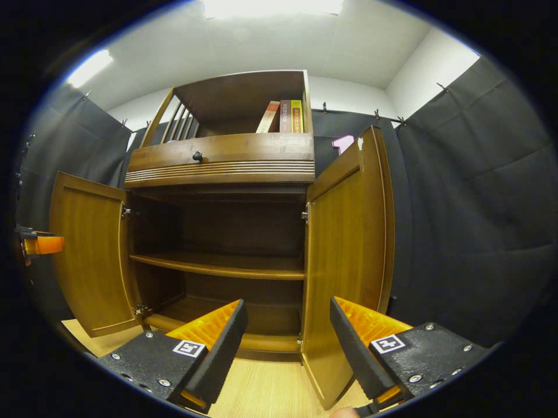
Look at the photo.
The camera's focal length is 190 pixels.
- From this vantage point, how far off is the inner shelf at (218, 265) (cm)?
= 47.6
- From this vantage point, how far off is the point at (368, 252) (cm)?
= 15.1
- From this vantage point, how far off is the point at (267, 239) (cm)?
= 80.7
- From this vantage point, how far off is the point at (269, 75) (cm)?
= 58.2
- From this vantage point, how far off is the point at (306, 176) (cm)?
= 41.5
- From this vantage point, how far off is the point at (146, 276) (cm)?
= 51.1
